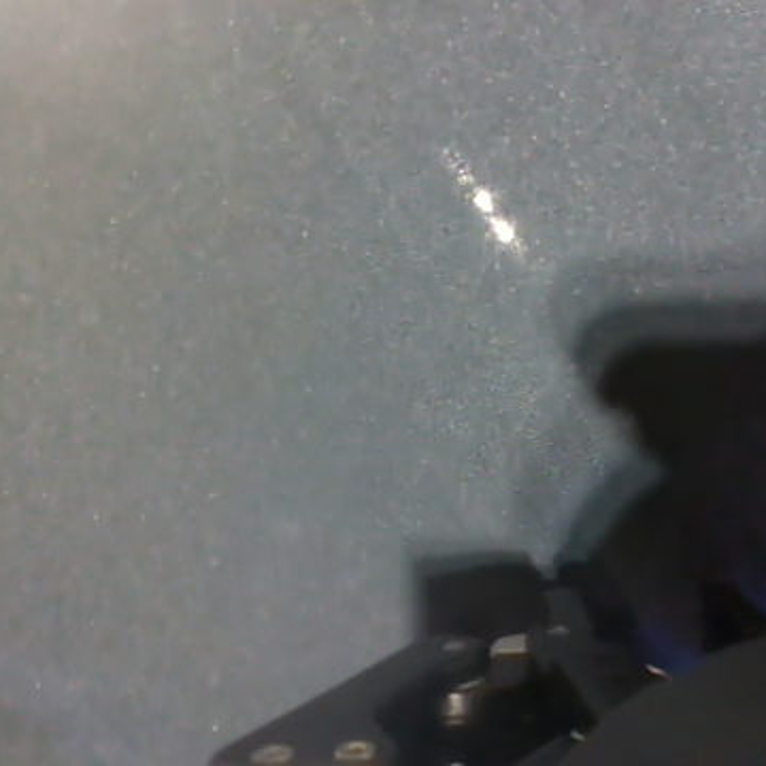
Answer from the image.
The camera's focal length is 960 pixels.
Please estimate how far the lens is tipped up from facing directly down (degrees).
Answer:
10°.
